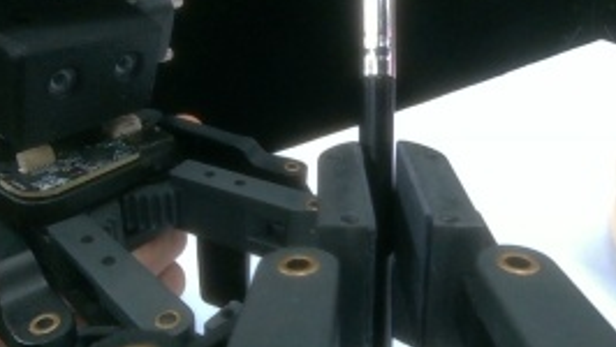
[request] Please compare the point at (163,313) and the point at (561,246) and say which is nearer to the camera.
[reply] I'd say the point at (163,313).
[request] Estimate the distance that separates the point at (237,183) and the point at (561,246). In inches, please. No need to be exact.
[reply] I get 9 inches.
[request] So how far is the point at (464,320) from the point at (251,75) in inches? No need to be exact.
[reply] It comes to 28 inches.
